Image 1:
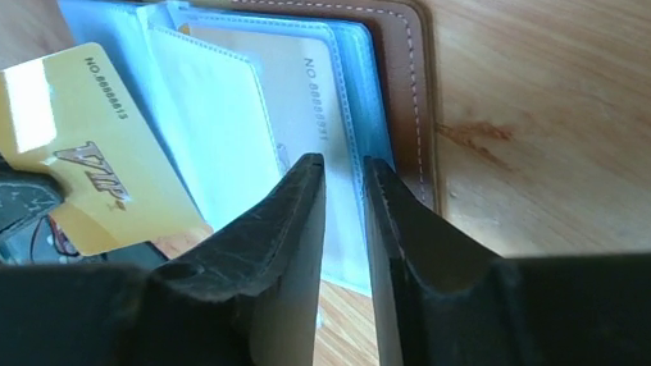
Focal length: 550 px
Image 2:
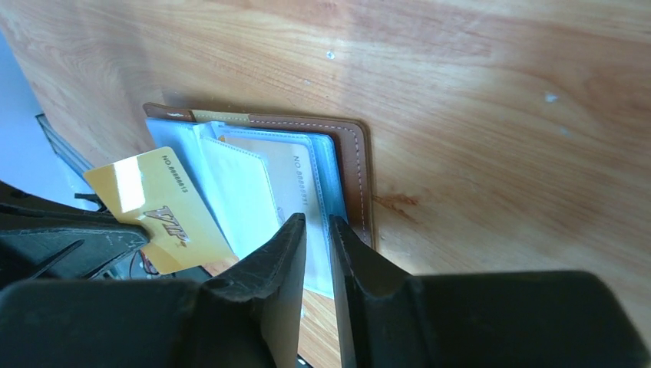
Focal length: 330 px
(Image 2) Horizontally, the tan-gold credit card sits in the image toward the left.
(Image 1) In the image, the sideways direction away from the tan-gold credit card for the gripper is right.
